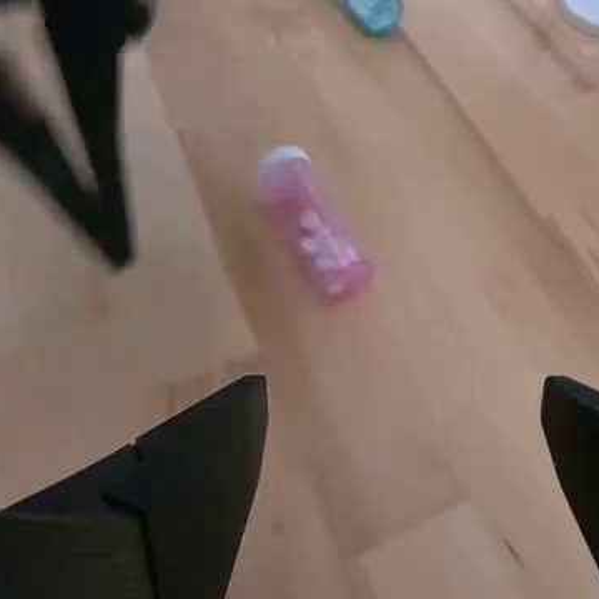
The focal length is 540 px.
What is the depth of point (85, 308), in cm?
20.3
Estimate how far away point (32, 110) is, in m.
0.140
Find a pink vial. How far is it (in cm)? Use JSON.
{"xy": [336, 267], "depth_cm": 21.4}
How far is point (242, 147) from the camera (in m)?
0.250
